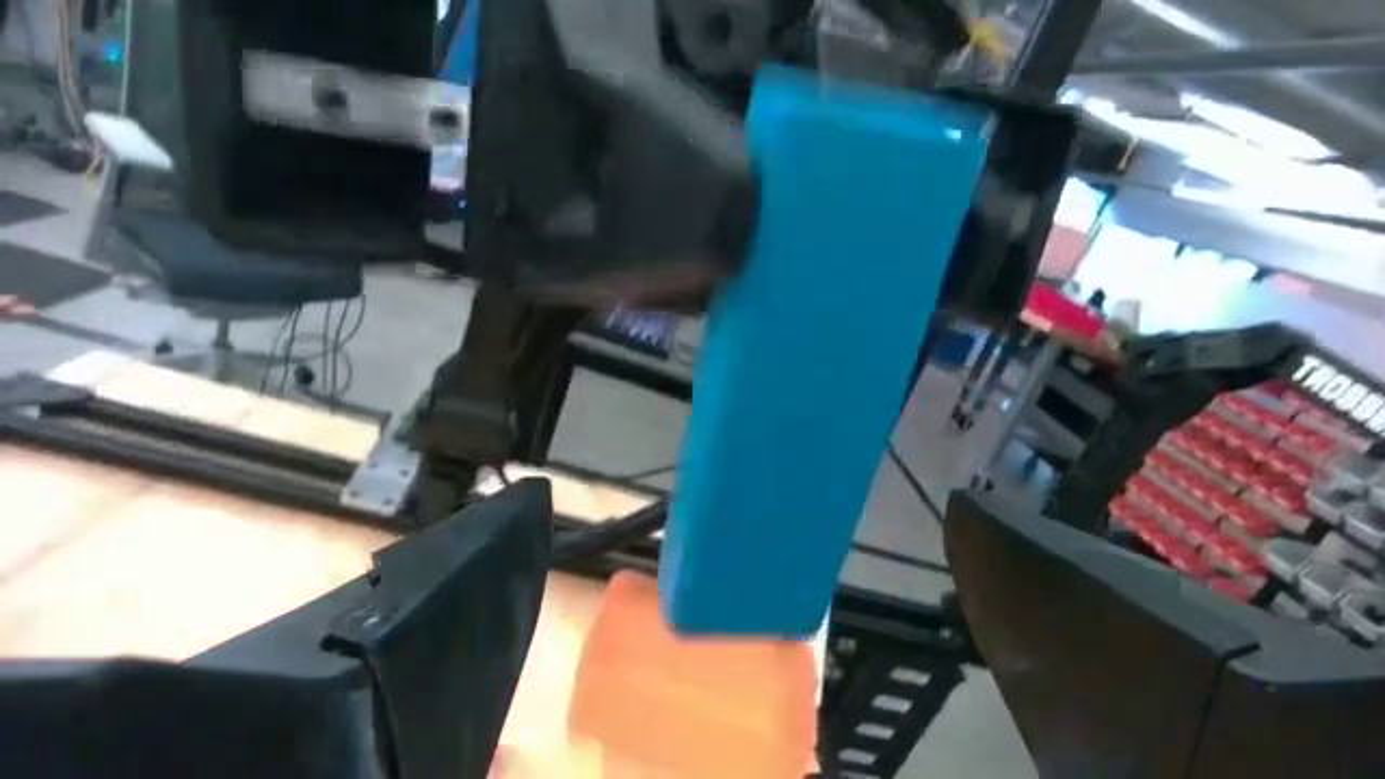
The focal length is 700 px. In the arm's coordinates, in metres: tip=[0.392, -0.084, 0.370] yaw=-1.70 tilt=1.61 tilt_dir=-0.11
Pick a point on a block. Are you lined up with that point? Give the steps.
Block: pixel (829, 345)
Spot straight below the gripper: below the picture
Error right in the picture ≈ -0.004 m
Error up in the picture ≈ -0.014 m (as if seen from straight overhead; perspective puts the point's pixel above the landing spot)
Picture right, in the arm's axes = (cos(yaw), sin(yaw)) = (cos(-1.70), sin(-1.70)) = (-0.129, -0.992)
Picture up, in the arm's axes = (-sin(yaw), cos(yaw)) = (0.992, -0.129)
Move = error right × picture right + error up × picture up = -0.004 × (-0.129, -0.992) + (-0.014) × (0.992, -0.129) = (-0.013, 0.006) m
Target = tip + move = (0.392, -0.084) + (-0.013, 0.006) = (0.379, -0.078) m
Length of the move = √((-0.013)² + 0.006²) = 0.014 m
Lined up (within 0.02 m)? 0.014 < 0.02, so yes
